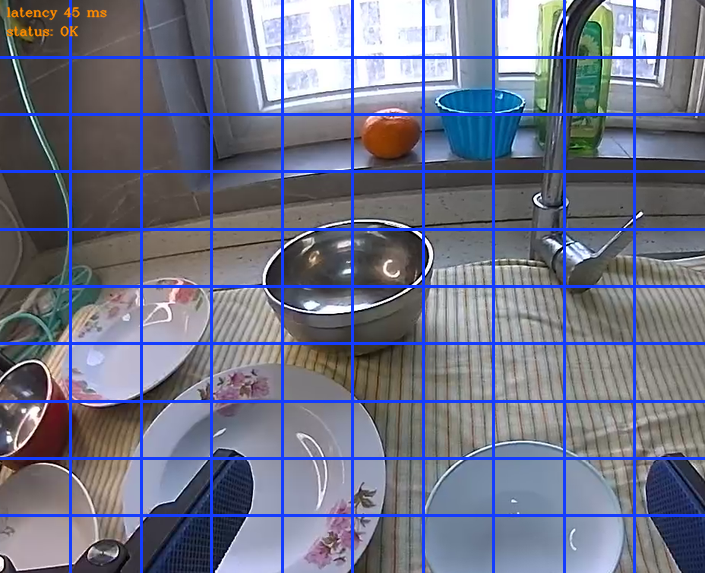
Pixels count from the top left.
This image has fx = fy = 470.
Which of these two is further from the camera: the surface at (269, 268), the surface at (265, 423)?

surface at (269, 268)

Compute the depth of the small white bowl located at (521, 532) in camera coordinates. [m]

0.241

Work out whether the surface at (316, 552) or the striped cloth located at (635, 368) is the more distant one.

striped cloth located at (635, 368)

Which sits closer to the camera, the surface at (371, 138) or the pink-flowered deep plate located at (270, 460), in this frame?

pink-flowered deep plate located at (270, 460)

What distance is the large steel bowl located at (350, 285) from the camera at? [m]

0.432

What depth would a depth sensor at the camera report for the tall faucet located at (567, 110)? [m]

0.359

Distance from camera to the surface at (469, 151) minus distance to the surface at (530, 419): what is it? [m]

0.237

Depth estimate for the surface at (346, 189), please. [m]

0.605

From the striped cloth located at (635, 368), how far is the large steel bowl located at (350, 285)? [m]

0.264

